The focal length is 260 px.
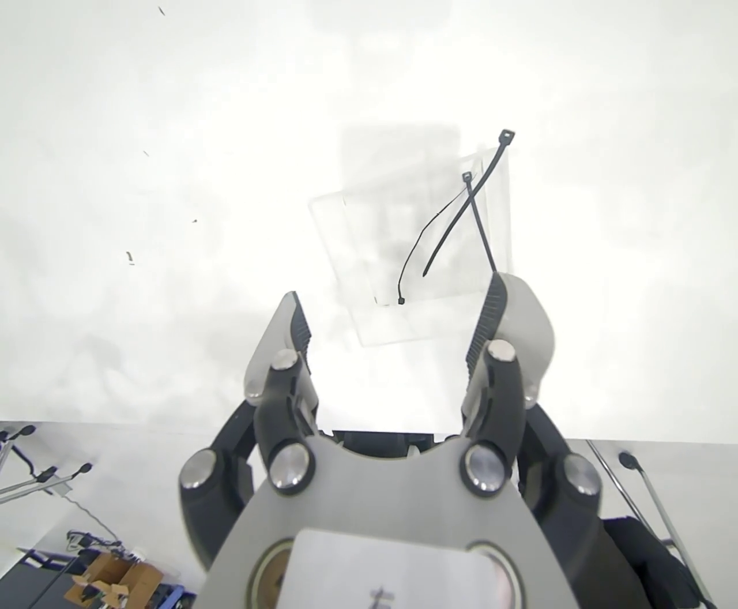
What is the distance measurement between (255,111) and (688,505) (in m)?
2.161

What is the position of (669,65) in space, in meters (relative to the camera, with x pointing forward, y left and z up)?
(0.116, -0.127, 0.100)

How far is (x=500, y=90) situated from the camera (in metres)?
0.129

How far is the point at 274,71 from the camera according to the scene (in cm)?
13.8

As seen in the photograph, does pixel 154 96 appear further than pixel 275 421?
Yes

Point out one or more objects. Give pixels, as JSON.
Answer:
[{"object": "clear sheet", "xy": [357, 242]}]

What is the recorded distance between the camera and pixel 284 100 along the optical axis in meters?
0.144

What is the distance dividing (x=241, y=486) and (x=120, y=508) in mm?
3815

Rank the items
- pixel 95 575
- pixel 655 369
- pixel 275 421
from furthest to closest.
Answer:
pixel 95 575, pixel 655 369, pixel 275 421

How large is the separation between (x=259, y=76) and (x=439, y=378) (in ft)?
0.793

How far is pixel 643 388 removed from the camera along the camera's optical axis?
19.9 cm

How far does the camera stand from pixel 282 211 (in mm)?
175

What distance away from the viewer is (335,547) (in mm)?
47

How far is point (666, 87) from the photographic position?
0.120 metres

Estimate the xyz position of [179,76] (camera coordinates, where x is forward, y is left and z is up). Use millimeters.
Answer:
(146, 120, 118)

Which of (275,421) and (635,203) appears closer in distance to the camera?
(275,421)

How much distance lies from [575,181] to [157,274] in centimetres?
31.2

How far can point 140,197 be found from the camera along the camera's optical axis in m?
0.185
